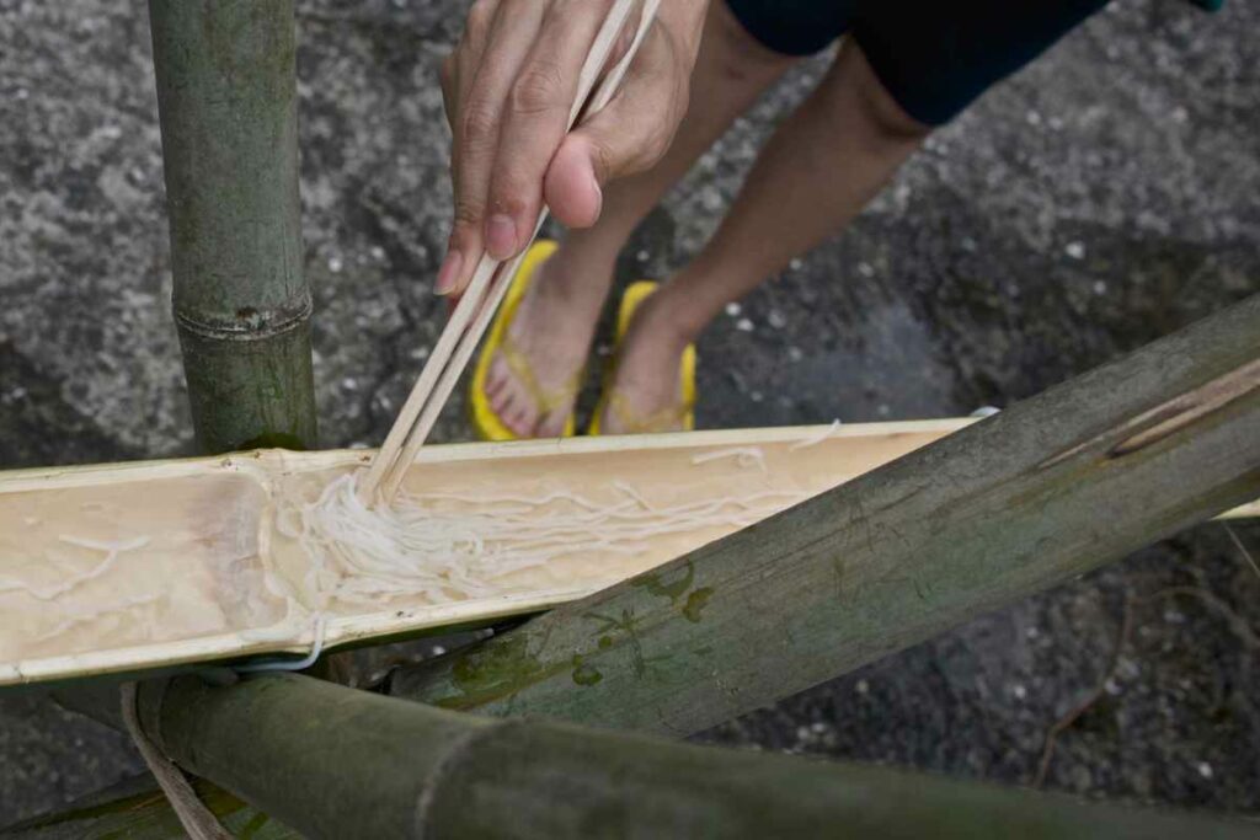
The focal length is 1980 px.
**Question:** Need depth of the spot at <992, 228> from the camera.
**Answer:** 2.28 m

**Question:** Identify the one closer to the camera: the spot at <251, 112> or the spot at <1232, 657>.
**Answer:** the spot at <251, 112>

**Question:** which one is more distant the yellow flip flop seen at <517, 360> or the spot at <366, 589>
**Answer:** the yellow flip flop seen at <517, 360>

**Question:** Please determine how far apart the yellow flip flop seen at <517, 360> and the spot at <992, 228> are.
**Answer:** 0.65 m

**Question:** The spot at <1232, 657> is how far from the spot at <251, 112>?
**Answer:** 1.24 m

